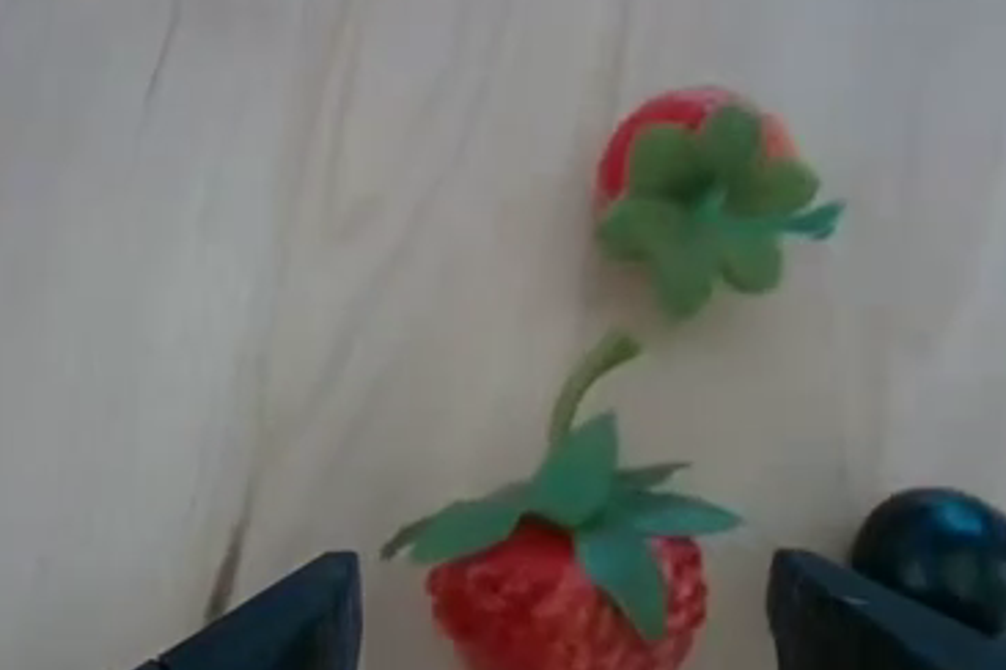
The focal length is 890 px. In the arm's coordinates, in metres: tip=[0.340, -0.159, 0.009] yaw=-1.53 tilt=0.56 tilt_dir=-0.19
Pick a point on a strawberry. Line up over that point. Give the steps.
Strawberry: pixel (564, 605)
Going straight down, the gripper lands at: (543, 593)
Offset right in the picture ≈ -0.001 m
Offset up in the picture ≈ -0.002 m
Picture right, in the arm's axes = (cos(yaw), sin(yaw)) = (cos(-1.53), sin(-1.53)) = (0.041, -0.999)
Picture up, in the arm's axes = (-sin(yaw), cos(yaw)) = (0.999, 0.041)
Move = offset right * picture right + offset up * picture up = -0.001 * (0.041, -0.999) + (-0.002) * (0.999, 0.041) = (-0.002, 0.001) m
Target = tip + move = (0.340, -0.159) + (-0.002, 0.001) = (0.338, -0.158) m
Distance to move = sqrt((-0.002)^2 + 0.001^2) = 0.002 m
Lined up already (within 0.02 m)? 0.002 < 0.02, so yes
